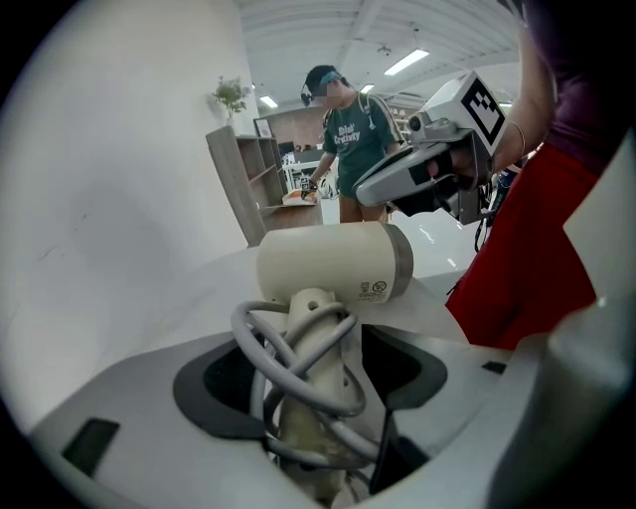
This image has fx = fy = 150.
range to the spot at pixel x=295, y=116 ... 3.856 meters
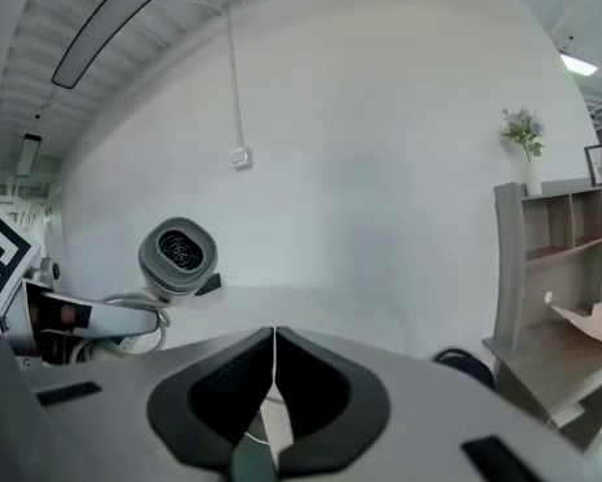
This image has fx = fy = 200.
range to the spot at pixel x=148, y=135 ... 0.958 meters
